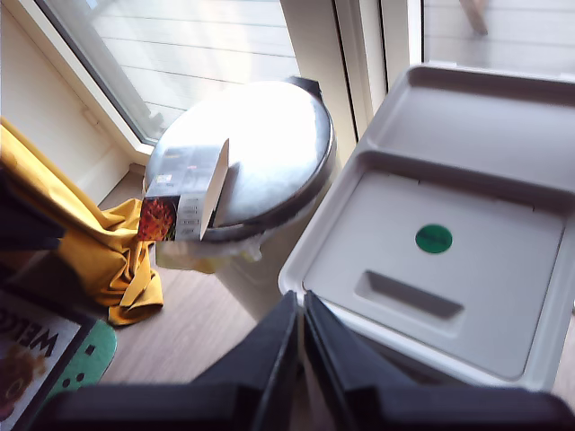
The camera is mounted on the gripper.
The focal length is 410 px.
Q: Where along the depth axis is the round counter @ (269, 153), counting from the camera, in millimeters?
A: That's 582 mm.
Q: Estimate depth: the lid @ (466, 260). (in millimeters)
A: That's 405 mm.
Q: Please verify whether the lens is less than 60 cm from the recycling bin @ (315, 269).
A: yes
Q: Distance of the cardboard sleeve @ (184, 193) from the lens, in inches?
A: 21.1 in, roughly.
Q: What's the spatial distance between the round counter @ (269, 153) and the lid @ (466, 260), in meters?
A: ~0.301 m
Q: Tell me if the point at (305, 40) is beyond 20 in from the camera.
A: yes
